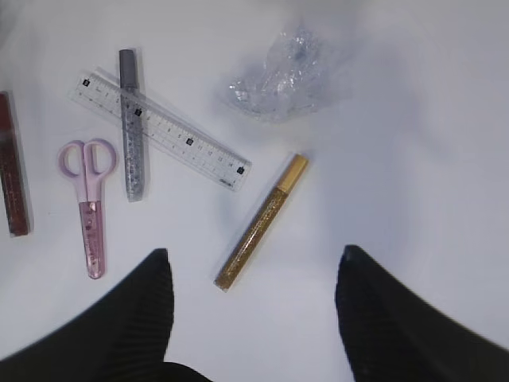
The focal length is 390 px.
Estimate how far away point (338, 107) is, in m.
0.320
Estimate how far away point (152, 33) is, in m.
0.343
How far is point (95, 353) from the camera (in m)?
0.068
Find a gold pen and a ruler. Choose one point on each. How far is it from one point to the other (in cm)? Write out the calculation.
Gold pen: at (258, 226), depth: about 32.1 cm
Ruler: at (170, 134), depth: about 33.5 cm
Gap across the image: about 10.8 cm
Depth gap = 33.5 - 32.1 = 1.4 cm
Distance = sqrt(gap across the image^2 + depth gap^2) = sqrt(10.8^2 + 1.4^2) = 10.9 cm
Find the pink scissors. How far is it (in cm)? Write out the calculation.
Pixel: (87, 182)
Edges: (87, 142), (87, 271)
Size in the image = 271 - 142 = 129 px
Actual size: about 11.6 cm
Depth = focal length * actual size / size in the image = 390 * 11.6 / 129 = 35.1 cm
